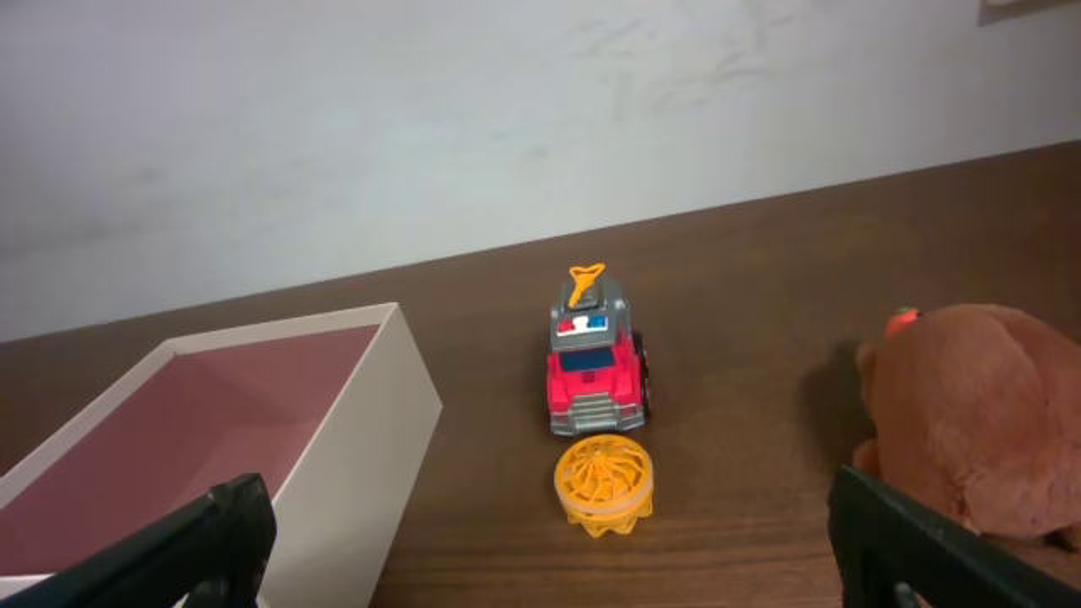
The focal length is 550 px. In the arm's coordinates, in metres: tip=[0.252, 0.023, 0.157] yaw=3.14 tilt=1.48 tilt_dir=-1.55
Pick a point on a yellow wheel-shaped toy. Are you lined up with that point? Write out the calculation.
Yellow wheel-shaped toy: at (607, 482)
Going straight down, the gripper lands: below the image
Error right in the image ≈ 0.003 m
Error up in the image ≈ 0.132 m
Image right, in the arm's axes = (cos(yaw), sin(yaw)) = (cos(3.14), sin(3.14)) = (-1.000, 0.002)
Image up, in the arm's axes = (-sin(yaw), cos(yaw)) = (-0.002, -1.000)
Move = error right × image right + error up × image up = 0.003 × (-1.000, 0.002) + 0.132 × (-0.002, -1.000) = (-0.003, -0.132) m
New position = tip + move = (0.252, 0.023) + (-0.003, -0.132) = (0.249, -0.109) m
Distance to move = √((-0.003)² + (-0.132)²) = 0.132 m
Lined up (within 0.02 m)? 0.132 ≥ 0.02, so no
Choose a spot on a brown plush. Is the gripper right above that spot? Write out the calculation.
Brown plush: at (980, 414)
Going straight down, the gripper lands: below the image
Error right in the image ≈ 0.151 m
Error up in the image ≈ 0.094 m
Image right, in the arm's axes = (cos(yaw), sin(yaw)) = (cos(3.14), sin(3.14)) = (-1.000, 0.002)
Image up, in the arm's axes = (-sin(yaw), cos(yaw)) = (-0.002, -1.000)
Move = error right × image right + error up × image up = 0.151 × (-1.000, 0.002) + 0.094 × (-0.002, -1.000) = (-0.151, -0.094) m
New position = tip + move = (0.252, 0.023) + (-0.151, -0.094) = (0.101, -0.071) m
Distance to move = √((-0.151)² + (-0.094)²) = 0.178 m
Lined up (within 0.02 m)? 0.178 ≥ 0.02, so no
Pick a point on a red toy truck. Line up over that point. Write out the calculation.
Red toy truck: at (592, 367)
Going straight down, the gripper lands: below the image
Error right in the image ≈ 0.005 m
Error up in the image ≈ 0.198 m
Image right, in the arm's axes = (cos(yaw), sin(yaw)) = (cos(3.14), sin(3.14)) = (-1.000, 0.002)
Image up, in the arm's axes = (-sin(yaw), cos(yaw)) = (-0.002, -1.000)
Move = error right × image right + error up × image up = 0.005 × (-1.000, 0.002) + 0.198 × (-0.002, -1.000) = (-0.005, -0.198) m
New position = tip + move = (0.252, 0.023) + (-0.005, -0.198) = (0.247, -0.175) m
Distance to move = √((-0.005)² + (-0.198)²) = 0.198 m
Lined up before the move (within 0.02 m)? 0.198 ≥ 0.02, so no
